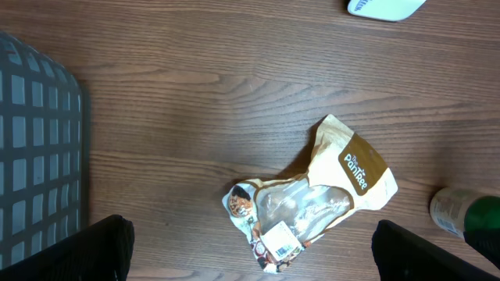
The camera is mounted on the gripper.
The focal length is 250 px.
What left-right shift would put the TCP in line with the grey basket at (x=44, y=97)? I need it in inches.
left by 7.7 in
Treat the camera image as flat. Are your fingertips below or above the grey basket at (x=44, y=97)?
below
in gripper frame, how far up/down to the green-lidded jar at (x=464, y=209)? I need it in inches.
down by 5.8 in
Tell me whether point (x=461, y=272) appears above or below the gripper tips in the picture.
below
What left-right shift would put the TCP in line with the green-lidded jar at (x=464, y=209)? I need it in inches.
right by 10.7 in
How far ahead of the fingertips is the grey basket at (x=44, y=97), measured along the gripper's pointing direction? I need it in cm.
16.1 cm
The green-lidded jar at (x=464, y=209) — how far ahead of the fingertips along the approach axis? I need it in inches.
7.1 in
